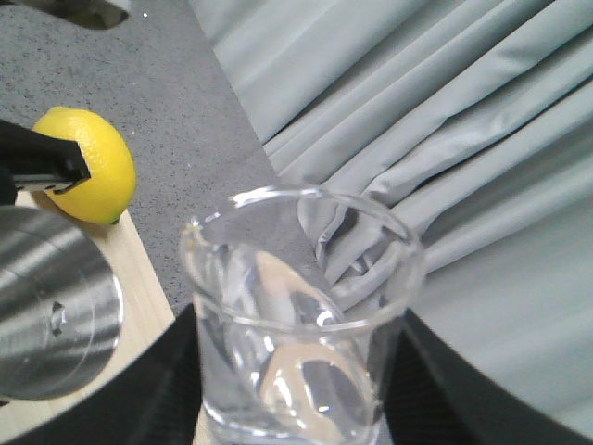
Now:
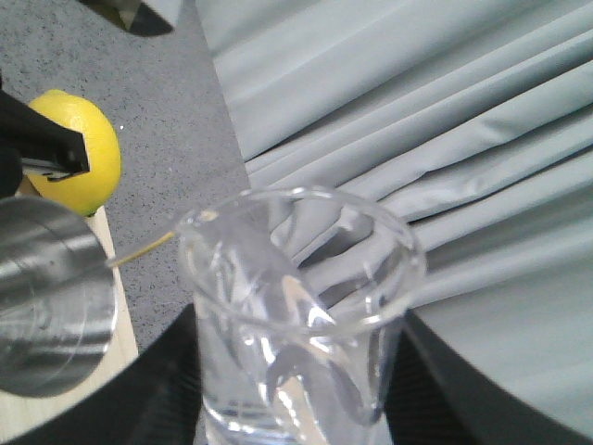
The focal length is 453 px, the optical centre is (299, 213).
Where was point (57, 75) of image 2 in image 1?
[61, 93]
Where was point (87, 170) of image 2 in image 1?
[88, 176]
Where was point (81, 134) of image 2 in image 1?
[76, 143]
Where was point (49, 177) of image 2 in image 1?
[54, 190]
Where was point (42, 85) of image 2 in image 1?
[48, 106]
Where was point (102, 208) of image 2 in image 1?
[126, 213]
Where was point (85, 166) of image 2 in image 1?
[85, 173]
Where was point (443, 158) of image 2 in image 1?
[462, 101]
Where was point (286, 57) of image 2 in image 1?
[284, 29]
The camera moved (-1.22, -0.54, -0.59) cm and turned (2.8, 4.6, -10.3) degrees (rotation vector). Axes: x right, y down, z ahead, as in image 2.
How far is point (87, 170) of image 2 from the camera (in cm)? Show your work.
Match in image 1: (88, 176)
Lens distortion: small
Corrected for the turn = (88, 176) rotated by (-2.8, -4.6, 10.3) degrees = (52, 155)
Shift in x = 52 - 87 = -35 px
Pixels from centre = 52 - 299 = -247 px
Depth = (focal length * move right - pixels from centre * move ahead) / shift = (453 * (-1.22) - (-247) * (-0.59)) / (-35) = (-552.66 - 145.73) / (-35) = -698.39 / (-35) = 20.0 cm
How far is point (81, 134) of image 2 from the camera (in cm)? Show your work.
Match in image 1: (76, 143)
Lens distortion: small
Corrected for the turn = (76, 143) rotated by (-2.8, -4.6, 10.3) degrees = (46, 120)
Shift in x = 46 - 81 = -35 px
Pixels from centre = 46 - 299 = -253 px
Depth = (focal length * move right - pixels from centre * move ahead) / shift = (453 * (-1.22) - (-253) * (-0.59)) / (-35) = (-552.66 - 149.27) / (-35) = -701.93 / (-35) = 20.1 cm
